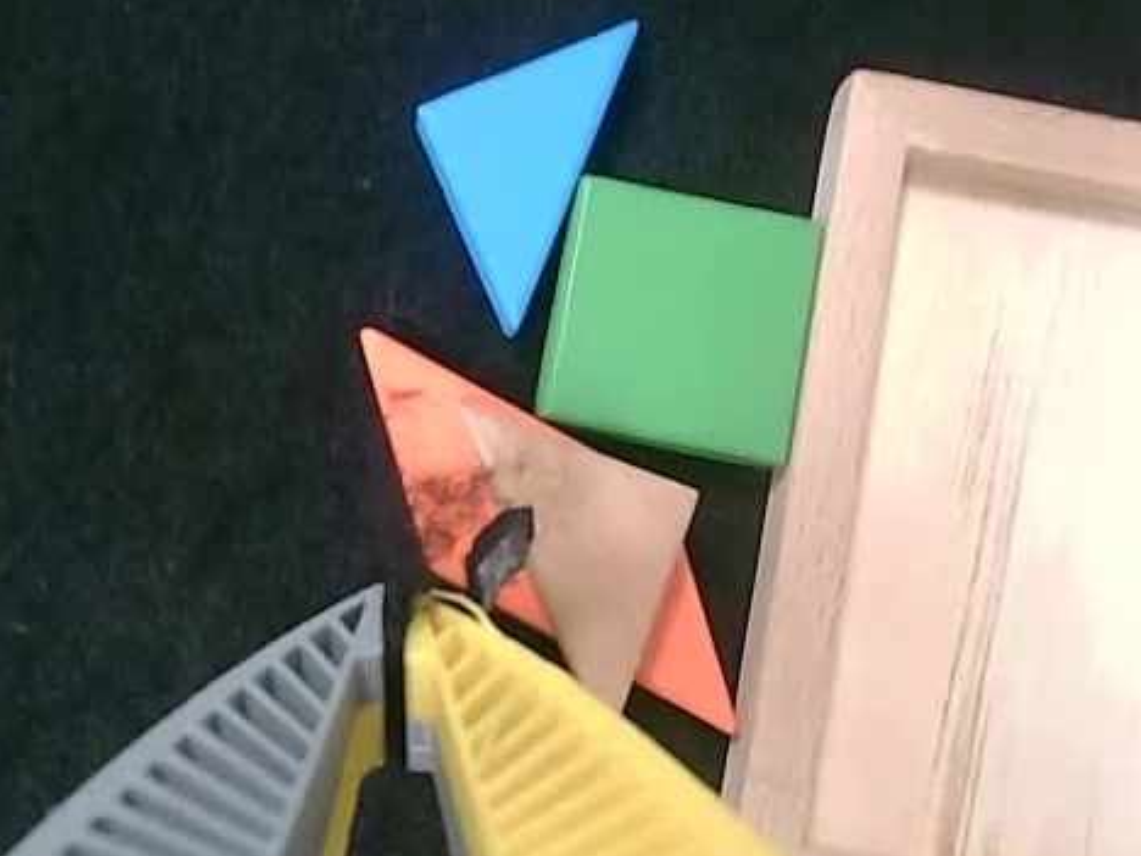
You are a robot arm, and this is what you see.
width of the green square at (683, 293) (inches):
1.4
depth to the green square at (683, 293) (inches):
6.0
